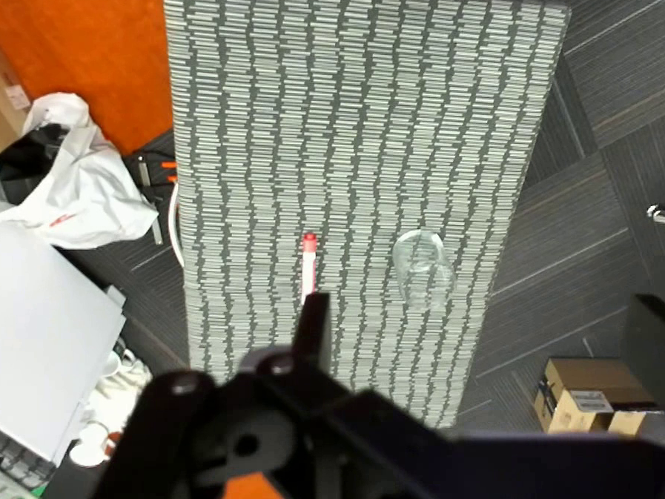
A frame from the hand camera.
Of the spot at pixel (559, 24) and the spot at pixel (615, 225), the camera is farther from the spot at pixel (615, 225).
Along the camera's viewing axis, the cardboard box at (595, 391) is 168.2 cm out.
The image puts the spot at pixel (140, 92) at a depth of 120.5 cm.
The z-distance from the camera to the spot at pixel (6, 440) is 102.5 cm.
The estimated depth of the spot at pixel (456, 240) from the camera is 81.2 cm.
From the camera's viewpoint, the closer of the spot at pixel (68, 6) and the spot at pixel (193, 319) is the spot at pixel (193, 319).
